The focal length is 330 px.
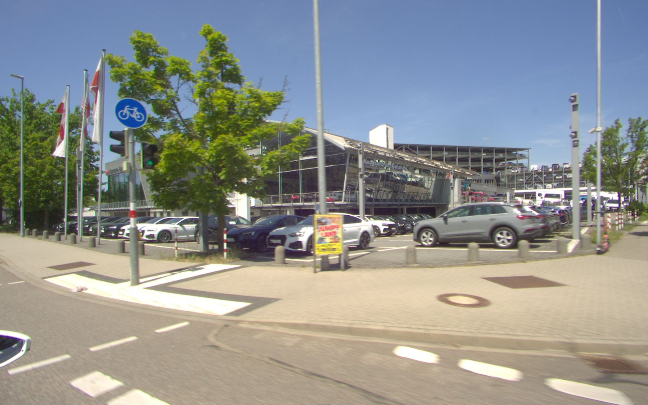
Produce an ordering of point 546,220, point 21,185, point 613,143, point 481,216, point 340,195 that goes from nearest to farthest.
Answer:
point 481,216 → point 546,220 → point 613,143 → point 21,185 → point 340,195

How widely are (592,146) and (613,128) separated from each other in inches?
60.6

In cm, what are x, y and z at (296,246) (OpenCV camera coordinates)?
(-87, 115, 1039)

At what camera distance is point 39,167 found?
28780 millimetres

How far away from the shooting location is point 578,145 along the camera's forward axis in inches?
551

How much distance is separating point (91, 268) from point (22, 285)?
183cm

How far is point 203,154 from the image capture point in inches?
358

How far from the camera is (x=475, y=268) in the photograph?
773 cm

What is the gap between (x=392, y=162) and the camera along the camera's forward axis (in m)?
34.8

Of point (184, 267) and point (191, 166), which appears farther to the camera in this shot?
point (191, 166)

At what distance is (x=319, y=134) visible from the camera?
7518mm

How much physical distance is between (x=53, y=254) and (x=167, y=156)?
7747mm

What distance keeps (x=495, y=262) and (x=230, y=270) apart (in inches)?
258

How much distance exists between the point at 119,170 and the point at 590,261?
7355 centimetres

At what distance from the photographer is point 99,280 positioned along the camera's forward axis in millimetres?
7343

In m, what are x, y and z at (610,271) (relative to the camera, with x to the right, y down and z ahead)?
(6.40, 1.35, 7.42)

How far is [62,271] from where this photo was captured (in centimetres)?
877

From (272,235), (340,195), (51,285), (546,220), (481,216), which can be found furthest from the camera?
(340,195)

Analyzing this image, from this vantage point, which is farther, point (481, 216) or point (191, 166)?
point (481, 216)

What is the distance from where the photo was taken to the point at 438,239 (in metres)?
13.0

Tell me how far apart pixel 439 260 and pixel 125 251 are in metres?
10.9

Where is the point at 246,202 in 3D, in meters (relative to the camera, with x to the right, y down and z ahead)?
(-4.67, -0.35, 19.79)

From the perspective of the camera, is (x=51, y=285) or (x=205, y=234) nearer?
(x=51, y=285)
